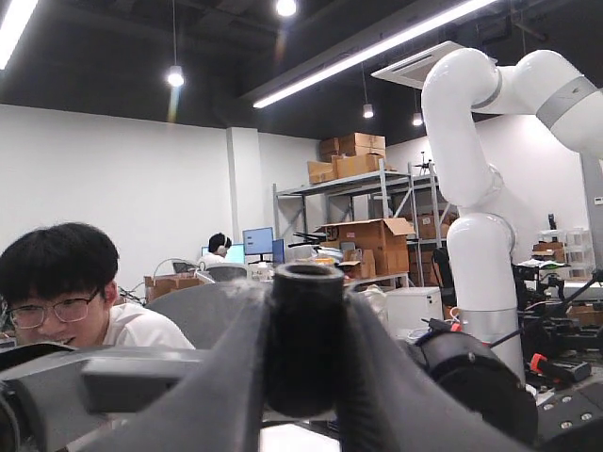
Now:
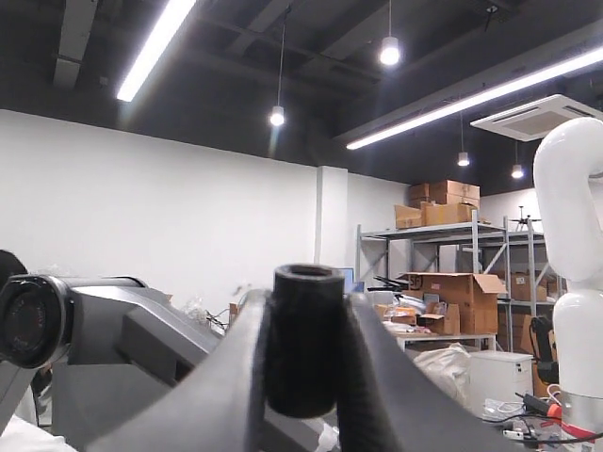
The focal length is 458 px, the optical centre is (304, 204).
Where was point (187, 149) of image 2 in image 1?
[79, 118]
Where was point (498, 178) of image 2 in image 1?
[401, 127]
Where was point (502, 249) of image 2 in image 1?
[408, 193]
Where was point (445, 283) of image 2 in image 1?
[359, 231]
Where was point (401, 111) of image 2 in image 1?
[305, 65]
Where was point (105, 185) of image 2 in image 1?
out of view
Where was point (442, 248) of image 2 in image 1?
[355, 198]
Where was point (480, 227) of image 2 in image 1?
[387, 175]
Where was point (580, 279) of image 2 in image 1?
[470, 204]
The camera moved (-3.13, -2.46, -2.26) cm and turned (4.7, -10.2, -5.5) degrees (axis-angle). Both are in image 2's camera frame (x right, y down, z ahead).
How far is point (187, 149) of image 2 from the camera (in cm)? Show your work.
In image 1: (79, 118)
Lens distortion: small
Corrected for the turn = (79, 118) rotated by (-4.7, 10.2, 5.5) degrees = (182, 145)
Parallax in x = 182 - 187 = -5 px, too small to triangulate
Depth by eye ≈ 407.7 cm
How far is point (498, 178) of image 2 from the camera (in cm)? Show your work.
In image 1: (401, 127)
Lens distortion: small
Corrected for the turn = (401, 127) rotated by (-4.7, 10.2, 5.5) degrees = (495, 176)
Parallax in x = 495 - 498 = -3 px, too small to triangulate
Depth by eye ≈ 544.7 cm
